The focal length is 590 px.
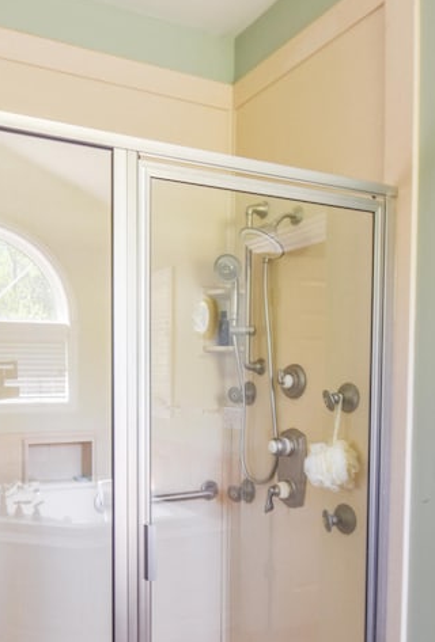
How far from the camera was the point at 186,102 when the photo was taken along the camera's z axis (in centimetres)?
239

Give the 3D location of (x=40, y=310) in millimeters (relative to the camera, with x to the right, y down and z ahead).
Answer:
(-605, -32, 1984)

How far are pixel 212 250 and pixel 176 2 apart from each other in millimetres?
911

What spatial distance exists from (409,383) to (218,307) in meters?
0.72

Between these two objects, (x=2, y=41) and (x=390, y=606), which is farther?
(x=2, y=41)

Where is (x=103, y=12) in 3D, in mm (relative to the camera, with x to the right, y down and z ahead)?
(-409, -1043, 2222)

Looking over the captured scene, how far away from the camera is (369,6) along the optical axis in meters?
1.94

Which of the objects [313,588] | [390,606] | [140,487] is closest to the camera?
[140,487]

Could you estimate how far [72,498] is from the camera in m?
1.93

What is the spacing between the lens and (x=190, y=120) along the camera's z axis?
240 centimetres

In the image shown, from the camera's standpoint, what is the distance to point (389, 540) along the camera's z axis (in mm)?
1672

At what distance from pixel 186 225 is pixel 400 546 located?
1085 millimetres

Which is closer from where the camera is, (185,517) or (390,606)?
(390,606)

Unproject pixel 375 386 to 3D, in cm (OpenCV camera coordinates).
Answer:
(44, 20, 175)

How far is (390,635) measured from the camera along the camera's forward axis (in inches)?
64.5

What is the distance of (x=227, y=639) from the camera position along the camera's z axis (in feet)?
7.20

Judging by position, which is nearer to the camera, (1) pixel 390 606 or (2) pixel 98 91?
(1) pixel 390 606

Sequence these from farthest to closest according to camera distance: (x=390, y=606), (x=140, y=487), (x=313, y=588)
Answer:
(x=313, y=588) → (x=390, y=606) → (x=140, y=487)

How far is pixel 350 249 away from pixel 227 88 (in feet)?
3.19

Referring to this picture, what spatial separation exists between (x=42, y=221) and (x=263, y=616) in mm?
1633

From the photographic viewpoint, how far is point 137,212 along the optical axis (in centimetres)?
140

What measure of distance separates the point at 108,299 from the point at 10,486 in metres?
0.88

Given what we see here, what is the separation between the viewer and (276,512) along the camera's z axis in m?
2.13
